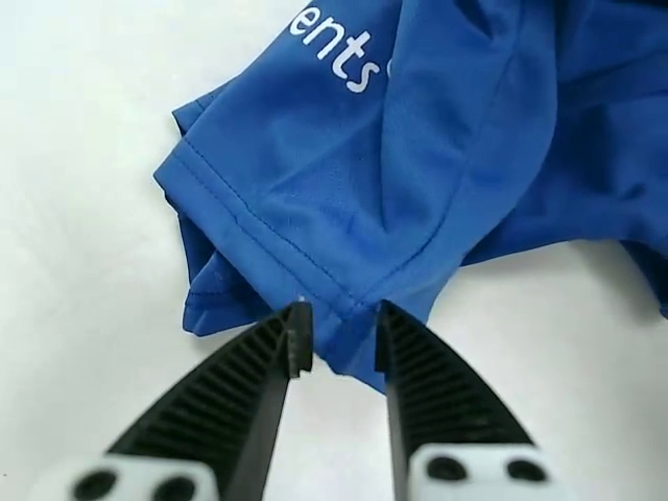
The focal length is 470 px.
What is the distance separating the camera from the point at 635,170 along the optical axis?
164 mm

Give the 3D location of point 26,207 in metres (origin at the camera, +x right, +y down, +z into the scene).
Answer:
(-0.152, -0.022, 0.234)

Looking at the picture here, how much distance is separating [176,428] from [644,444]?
0.195 m

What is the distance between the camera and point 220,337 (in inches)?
8.71

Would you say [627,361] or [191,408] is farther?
[627,361]

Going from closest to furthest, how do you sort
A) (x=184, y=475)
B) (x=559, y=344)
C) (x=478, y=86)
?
1. (x=184, y=475)
2. (x=478, y=86)
3. (x=559, y=344)

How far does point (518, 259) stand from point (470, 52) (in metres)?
0.085

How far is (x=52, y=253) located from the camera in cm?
23.3

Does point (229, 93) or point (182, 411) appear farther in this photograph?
point (229, 93)

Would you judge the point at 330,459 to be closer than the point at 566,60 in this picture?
No

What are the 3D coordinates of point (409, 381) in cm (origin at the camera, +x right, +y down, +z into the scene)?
(1.6, 2.8, 10.0)

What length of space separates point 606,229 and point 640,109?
0.043 meters

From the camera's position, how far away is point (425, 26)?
163 mm

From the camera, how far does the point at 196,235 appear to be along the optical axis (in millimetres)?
213

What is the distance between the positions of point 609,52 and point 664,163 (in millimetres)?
43

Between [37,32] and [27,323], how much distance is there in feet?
0.468

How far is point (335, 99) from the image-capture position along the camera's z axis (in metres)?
0.177

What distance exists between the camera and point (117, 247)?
8.96 inches

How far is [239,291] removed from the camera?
0.646 ft

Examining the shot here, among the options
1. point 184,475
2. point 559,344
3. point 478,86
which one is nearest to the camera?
point 184,475

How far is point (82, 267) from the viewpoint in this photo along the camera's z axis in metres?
0.231

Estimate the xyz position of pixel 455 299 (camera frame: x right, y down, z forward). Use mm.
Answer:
(52, 21, 201)
